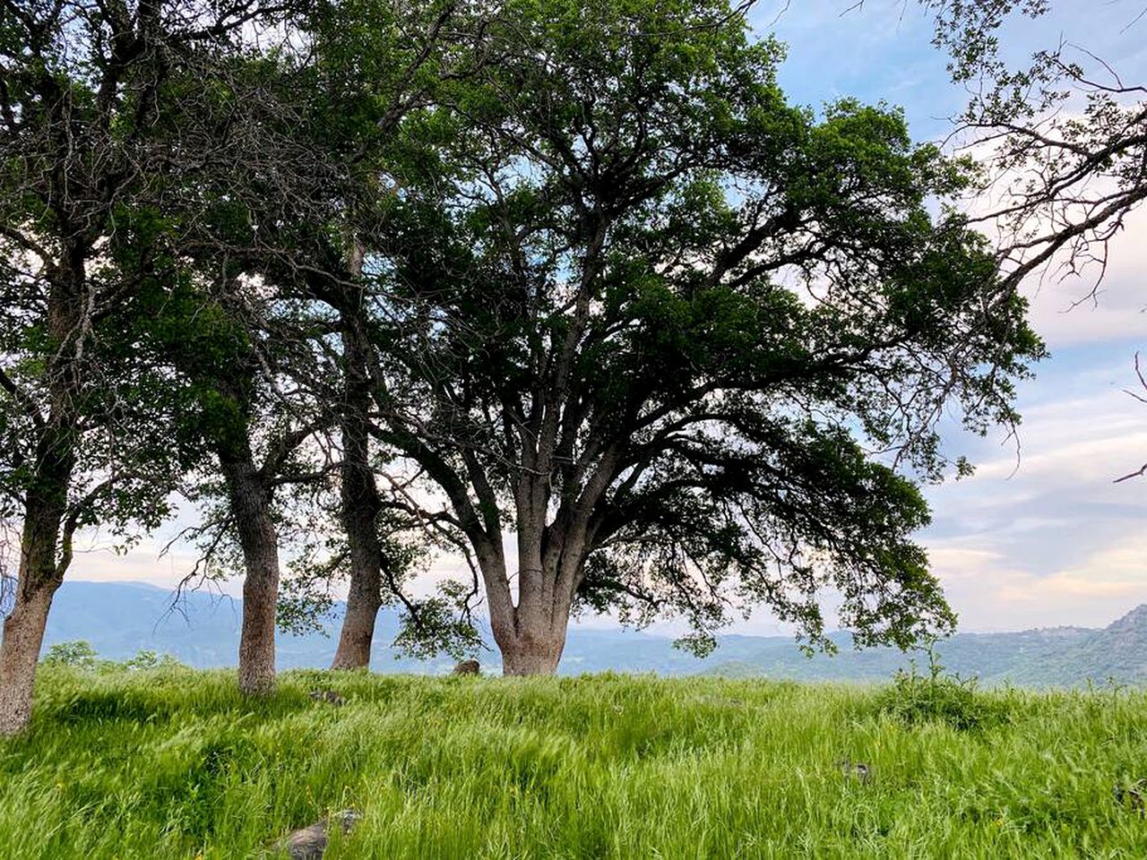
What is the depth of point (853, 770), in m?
4.568
